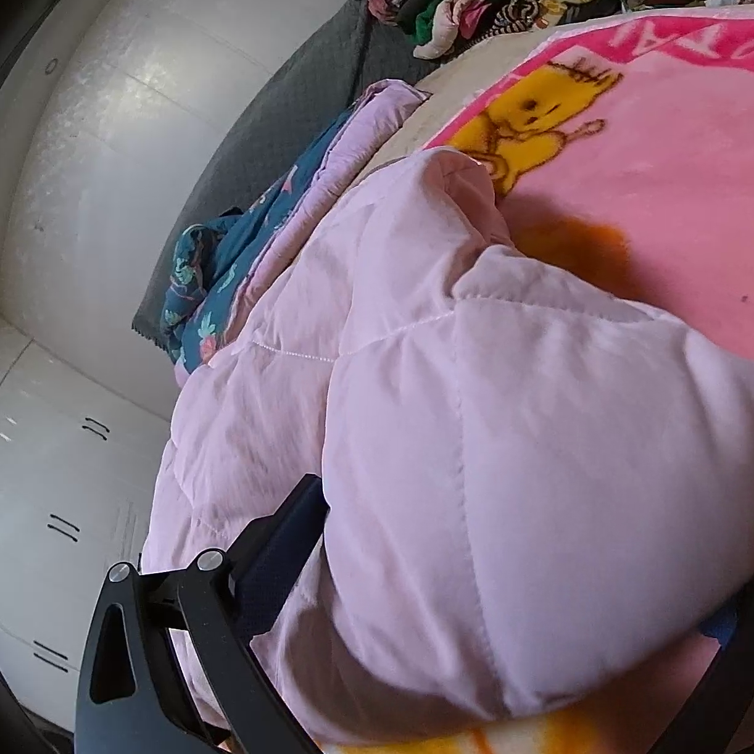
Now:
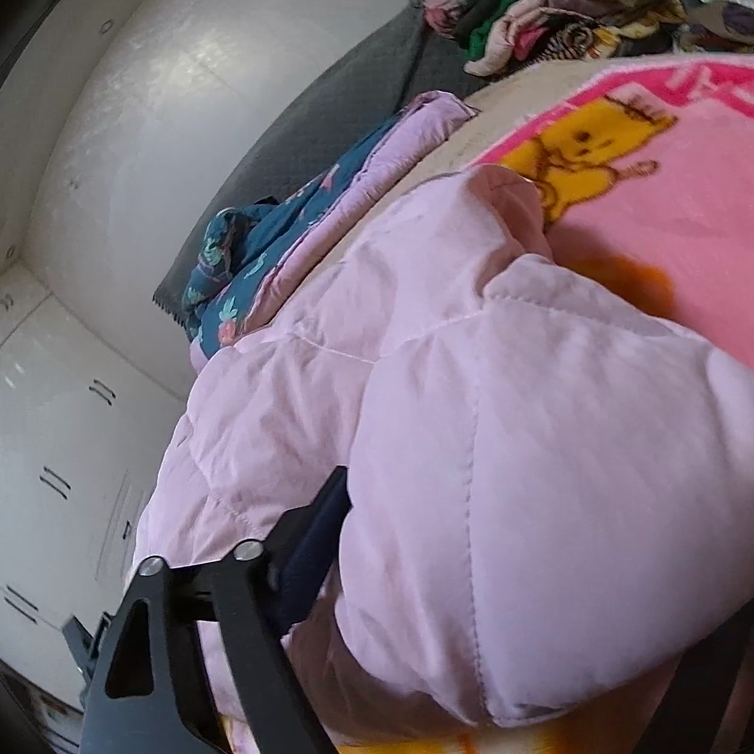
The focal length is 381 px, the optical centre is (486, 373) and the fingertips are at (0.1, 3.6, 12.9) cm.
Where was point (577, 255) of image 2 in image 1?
[528, 223]
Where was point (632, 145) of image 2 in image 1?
[578, 107]
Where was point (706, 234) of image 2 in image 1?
[657, 185]
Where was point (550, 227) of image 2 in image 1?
[502, 200]
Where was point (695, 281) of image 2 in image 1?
[648, 233]
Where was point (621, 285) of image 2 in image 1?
[574, 247]
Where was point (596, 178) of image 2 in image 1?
[545, 143]
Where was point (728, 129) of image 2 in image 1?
[675, 80]
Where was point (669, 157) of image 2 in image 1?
[616, 113]
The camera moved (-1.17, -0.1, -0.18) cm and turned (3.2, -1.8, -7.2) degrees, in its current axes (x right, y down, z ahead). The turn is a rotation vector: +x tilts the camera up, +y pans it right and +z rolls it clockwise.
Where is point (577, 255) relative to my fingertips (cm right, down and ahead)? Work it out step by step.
Same point in image 1: (528, 223)
Lens distortion: small
Corrected for the turn = (528, 223) rotated by (-3.2, 1.8, 7.2) degrees = (556, 253)
Shift in x = 556 - 577 = -21 px
Pixels from centre = 556 - 486 = 70 px
Depth = (focal length * move right - pixels from centre * move ahead) / shift = (381 * (-1.17) - 70 * (-0.18)) / (-21) = (-445.77 - (-12.6)) / (-21) = -433.17 / (-21) = 20.6 cm
Right of the camera ≈ 5.2 cm
Down from the camera ≈ -6.8 cm
Offset = (right, down, depth) - fingertips = (5.2, -6.8, 20.6) - (0.1, 3.6, 12.9) = (5.1, -10.4, 7.7) cm
If I closed now, would that point be between the fingertips? no
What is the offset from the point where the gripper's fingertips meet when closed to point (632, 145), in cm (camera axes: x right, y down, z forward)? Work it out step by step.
Same point in image 1: (578, 107)
Lens distortion: too large to triangulate
Depth by eye ≈ 23.7 cm
Right of the camera ≈ 11.2 cm
Down from the camera ≈ -17.4 cm
Offset = (right, down, depth) - fingertips = (11.2, -17.4, 23.7) - (0.1, 3.6, 12.9) = (11.1, -21.0, 10.8) cm
If I closed now, would that point be between the fingertips? no
